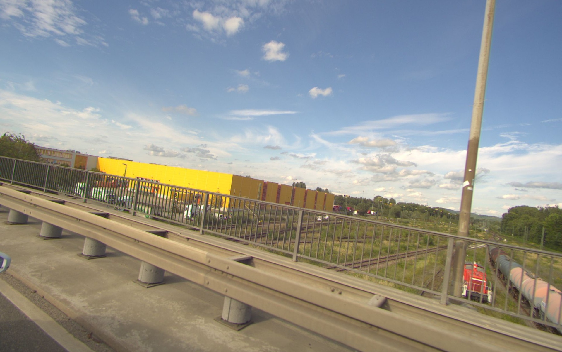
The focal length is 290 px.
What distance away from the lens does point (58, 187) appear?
10.1 metres

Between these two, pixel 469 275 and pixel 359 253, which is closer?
pixel 469 275

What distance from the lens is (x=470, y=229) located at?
4376 millimetres

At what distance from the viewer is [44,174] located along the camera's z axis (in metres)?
10.4

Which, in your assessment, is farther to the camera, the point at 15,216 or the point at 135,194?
the point at 135,194

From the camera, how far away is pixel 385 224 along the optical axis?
4.69m

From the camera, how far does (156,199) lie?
24.7 feet

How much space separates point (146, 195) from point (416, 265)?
56519 millimetres

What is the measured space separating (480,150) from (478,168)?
10.8 inches

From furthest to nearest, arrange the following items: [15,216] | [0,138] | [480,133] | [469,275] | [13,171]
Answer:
[0,138], [469,275], [13,171], [15,216], [480,133]

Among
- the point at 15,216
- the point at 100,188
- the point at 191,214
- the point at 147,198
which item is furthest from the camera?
the point at 100,188

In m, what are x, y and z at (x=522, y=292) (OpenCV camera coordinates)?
(30.82, 13.32, 37.07)

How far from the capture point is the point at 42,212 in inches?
170

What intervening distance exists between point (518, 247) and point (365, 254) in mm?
58659

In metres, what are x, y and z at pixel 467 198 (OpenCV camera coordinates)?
(2.81, 0.21, 4.40)

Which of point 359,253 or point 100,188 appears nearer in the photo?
point 100,188

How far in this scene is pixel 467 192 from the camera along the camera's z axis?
4.38 meters

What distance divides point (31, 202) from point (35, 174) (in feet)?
27.2

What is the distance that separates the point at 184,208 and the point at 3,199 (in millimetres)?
3182

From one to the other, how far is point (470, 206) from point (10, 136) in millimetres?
70429

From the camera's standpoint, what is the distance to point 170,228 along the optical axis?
150 feet

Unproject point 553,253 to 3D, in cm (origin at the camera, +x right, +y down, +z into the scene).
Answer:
(338, 83, 361)

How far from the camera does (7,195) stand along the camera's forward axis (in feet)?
16.5
